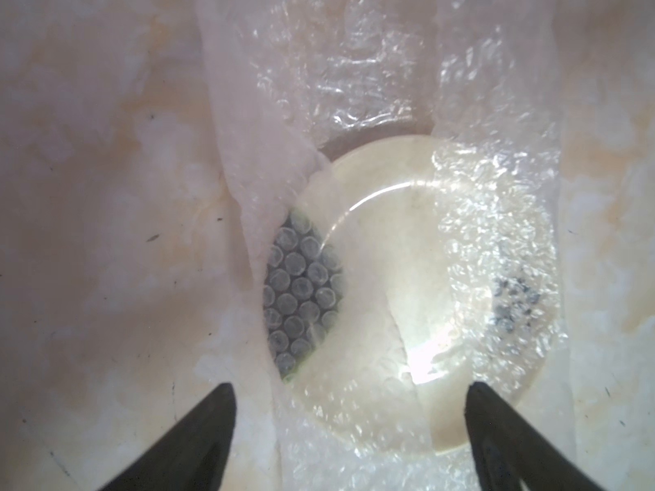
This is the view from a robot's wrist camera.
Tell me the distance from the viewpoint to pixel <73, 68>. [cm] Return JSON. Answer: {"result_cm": 14.4}
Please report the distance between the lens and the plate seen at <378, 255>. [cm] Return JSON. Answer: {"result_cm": 14.8}
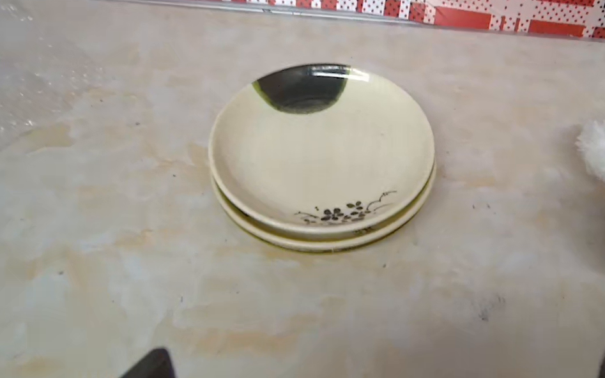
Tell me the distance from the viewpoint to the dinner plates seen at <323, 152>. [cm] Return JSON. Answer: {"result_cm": 32.1}
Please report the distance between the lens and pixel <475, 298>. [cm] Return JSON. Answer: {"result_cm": 25.3}
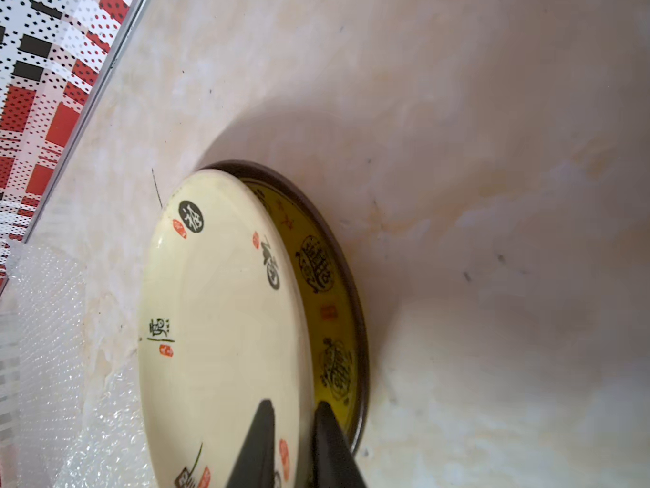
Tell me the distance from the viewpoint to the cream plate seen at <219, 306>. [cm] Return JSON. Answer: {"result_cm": 16.0}
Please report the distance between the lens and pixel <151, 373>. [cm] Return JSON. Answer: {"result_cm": 17.7}
